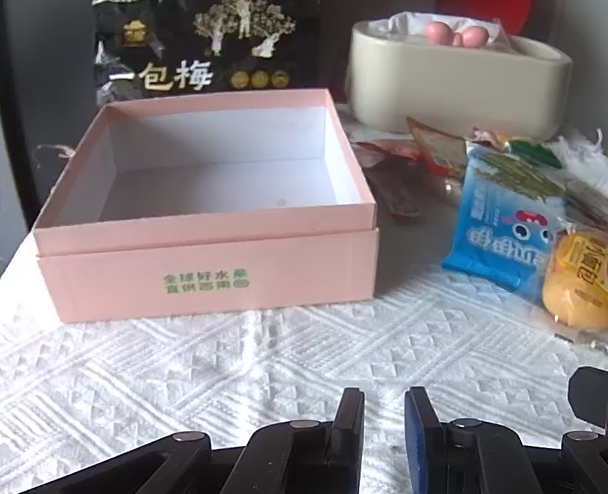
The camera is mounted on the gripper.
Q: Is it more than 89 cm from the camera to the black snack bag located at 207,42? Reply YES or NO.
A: NO
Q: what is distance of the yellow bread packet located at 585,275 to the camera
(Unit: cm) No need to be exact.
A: 28 cm
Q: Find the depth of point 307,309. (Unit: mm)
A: 317 mm
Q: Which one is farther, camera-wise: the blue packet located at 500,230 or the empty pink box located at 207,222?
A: the blue packet
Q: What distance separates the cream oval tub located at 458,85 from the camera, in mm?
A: 494 mm
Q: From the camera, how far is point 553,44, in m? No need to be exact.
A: 0.97 m
